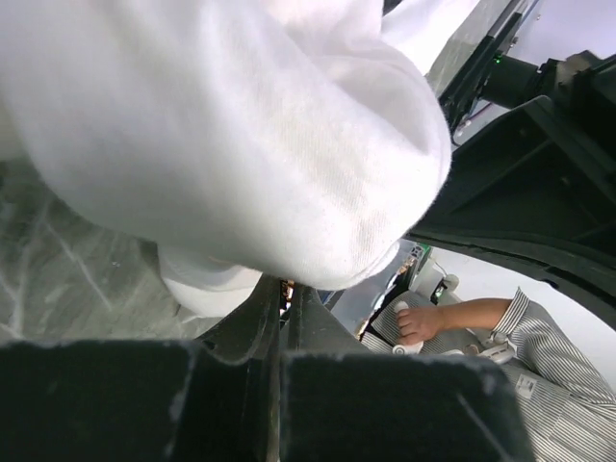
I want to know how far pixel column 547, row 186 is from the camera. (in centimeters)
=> roughly 15.0 centimeters
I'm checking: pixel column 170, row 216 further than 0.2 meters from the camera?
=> no
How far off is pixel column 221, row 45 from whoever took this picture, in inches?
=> roughly 3.1 inches
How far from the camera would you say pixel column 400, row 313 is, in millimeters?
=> roughly 962 millimeters
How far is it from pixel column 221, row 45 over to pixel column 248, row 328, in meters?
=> roughly 0.062 meters
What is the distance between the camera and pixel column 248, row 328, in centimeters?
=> roughly 8.7 centimeters
